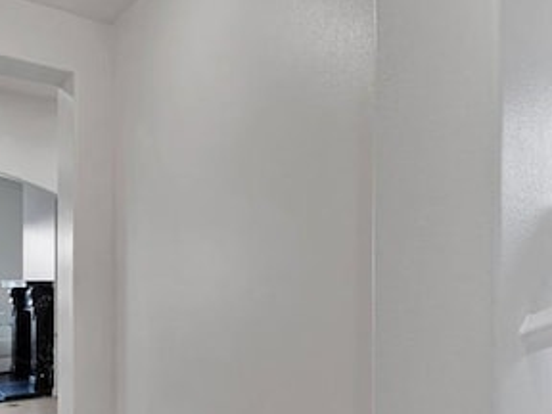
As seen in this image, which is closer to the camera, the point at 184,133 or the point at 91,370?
the point at 184,133

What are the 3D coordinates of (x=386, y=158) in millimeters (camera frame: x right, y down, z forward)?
(258, -109, 1261)

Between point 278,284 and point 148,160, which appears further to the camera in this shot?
point 148,160

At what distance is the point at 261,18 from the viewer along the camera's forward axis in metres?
2.17

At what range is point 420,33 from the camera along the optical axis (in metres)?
1.20

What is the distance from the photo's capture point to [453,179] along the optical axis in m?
1.08

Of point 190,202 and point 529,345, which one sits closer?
point 529,345

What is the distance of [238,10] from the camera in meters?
2.33

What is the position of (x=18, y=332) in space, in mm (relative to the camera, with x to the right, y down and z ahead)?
(-3124, 1606, 7311)

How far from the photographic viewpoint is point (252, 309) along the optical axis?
6.71 ft

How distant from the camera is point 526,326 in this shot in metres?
0.97

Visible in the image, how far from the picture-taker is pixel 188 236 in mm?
2557

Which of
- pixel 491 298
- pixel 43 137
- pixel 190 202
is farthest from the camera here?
pixel 43 137

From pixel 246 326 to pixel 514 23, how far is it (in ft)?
4.65

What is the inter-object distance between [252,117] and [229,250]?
512mm

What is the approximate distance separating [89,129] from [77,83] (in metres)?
0.26

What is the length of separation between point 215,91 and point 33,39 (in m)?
1.48

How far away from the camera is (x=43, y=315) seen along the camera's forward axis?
6.69 m

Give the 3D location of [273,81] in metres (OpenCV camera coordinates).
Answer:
(0.01, -0.43, 2.05)

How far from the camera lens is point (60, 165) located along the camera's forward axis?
361 cm

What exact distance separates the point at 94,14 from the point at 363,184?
8.26 feet

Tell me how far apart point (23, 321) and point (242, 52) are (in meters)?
6.07

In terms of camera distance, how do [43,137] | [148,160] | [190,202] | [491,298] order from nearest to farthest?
[491,298], [190,202], [148,160], [43,137]
